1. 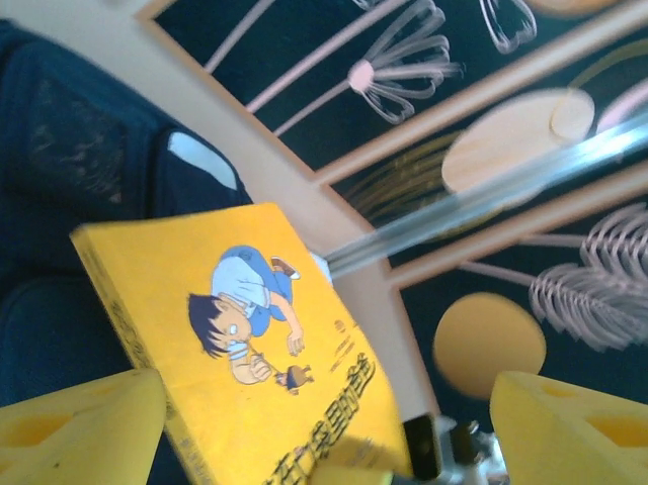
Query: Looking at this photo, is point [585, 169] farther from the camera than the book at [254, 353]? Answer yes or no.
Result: yes
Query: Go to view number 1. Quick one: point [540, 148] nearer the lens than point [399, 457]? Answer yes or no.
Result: no
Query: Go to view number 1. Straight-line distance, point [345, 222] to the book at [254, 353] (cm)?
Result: 57.0 cm
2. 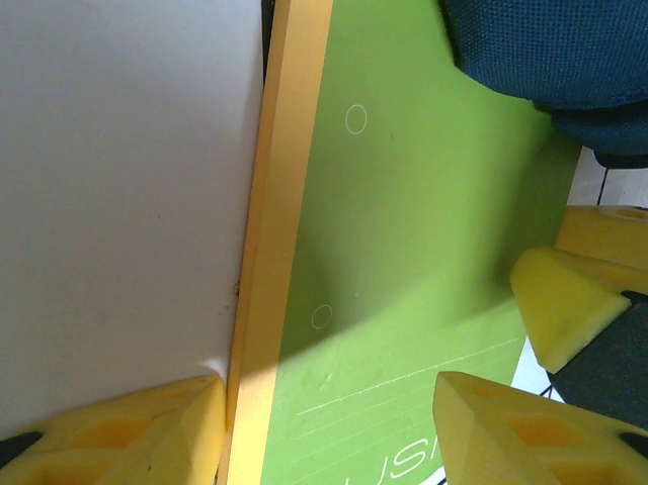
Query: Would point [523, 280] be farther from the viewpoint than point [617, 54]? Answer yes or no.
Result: yes
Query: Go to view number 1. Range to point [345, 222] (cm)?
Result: 76.9 cm
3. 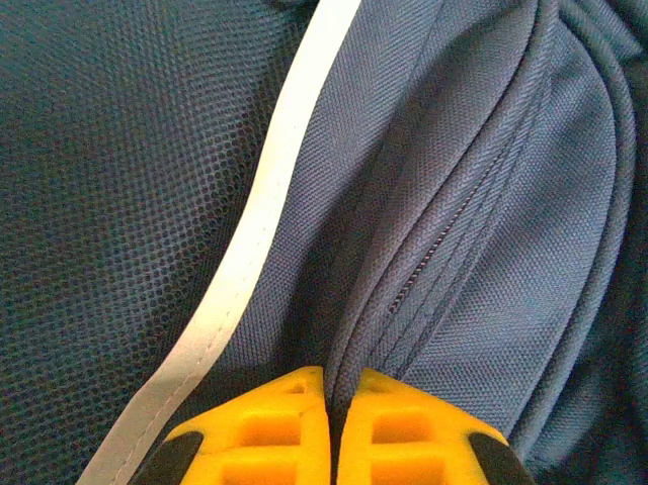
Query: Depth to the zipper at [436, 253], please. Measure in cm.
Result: 8.6 cm
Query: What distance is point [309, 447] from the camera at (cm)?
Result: 6.0 cm
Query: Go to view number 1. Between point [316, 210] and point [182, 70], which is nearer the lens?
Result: point [182, 70]
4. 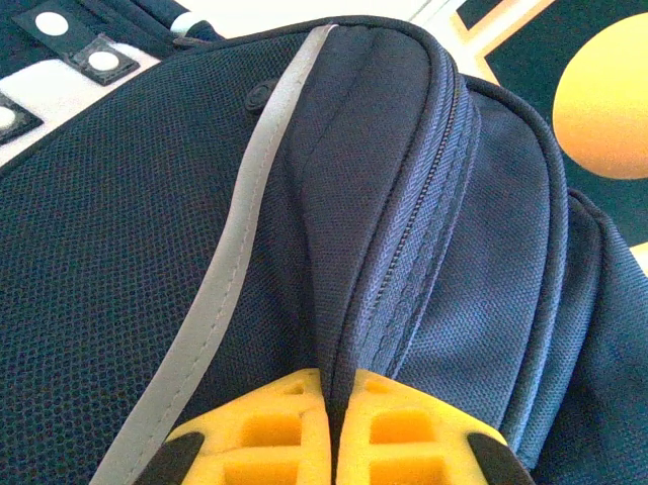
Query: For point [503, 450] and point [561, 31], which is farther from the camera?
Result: point [561, 31]
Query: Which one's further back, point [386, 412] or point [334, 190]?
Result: point [334, 190]
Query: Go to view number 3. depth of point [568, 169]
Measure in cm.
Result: 11.2 cm
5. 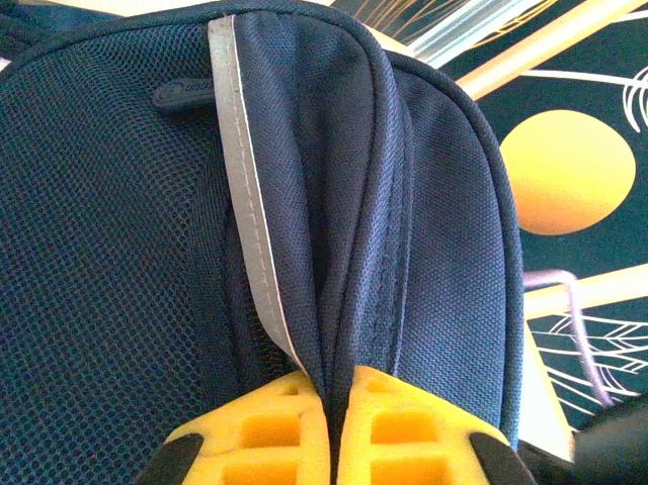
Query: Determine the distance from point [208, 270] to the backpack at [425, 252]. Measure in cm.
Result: 5.9 cm
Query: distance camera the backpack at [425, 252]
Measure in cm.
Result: 10.9 cm
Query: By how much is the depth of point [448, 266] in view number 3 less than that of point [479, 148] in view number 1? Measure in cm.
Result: 56.6 cm
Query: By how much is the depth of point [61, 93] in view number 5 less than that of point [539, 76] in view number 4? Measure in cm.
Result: 37.4 cm
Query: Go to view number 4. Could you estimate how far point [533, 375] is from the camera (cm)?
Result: 10.4 cm
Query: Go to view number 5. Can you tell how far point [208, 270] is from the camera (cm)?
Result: 10.8 cm
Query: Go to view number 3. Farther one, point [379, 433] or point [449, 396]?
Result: point [449, 396]
